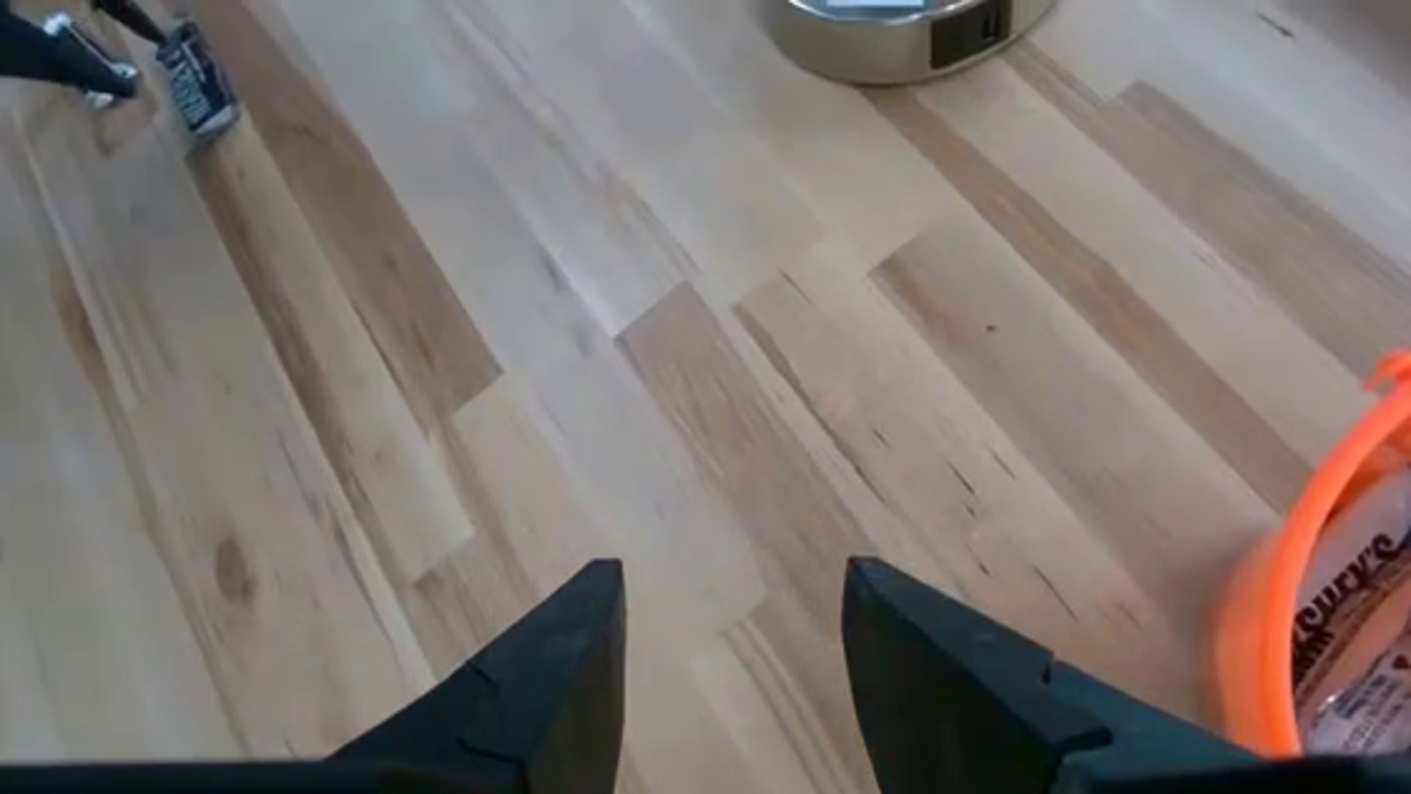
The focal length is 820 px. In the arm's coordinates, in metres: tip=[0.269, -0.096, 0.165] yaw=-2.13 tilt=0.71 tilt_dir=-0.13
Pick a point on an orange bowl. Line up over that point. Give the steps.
Orange bowl: pixel (1357, 604)
Spot straight below the gripper: (881, 645)
Gap right in the picture ~ 0.118 m
Gap up in the picture ~ 0.007 m
Picture right, in the arm's axes = (cos(yaw), sin(yaw)) = (cos(-2.13), sin(-2.13)) = (-0.531, -0.848)
Picture up, in the arm's axes = (-sin(yaw), cos(yaw)) = (0.848, -0.531)
Move = gap right * picture right + gap up * picture up = 0.118 * (-0.531, -0.848) + 0.007 * (0.848, -0.531) = (-0.057, -0.104) m
Target = tip + move = (0.269, -0.096) + (-0.057, -0.104) = (0.212, -0.200) m
Distance to move = sqrt((-0.057)**2 + (-0.104)**2) = 0.119 m
Lined up to begin with (within 0.02 m)? 0.119 >= 0.02, so no
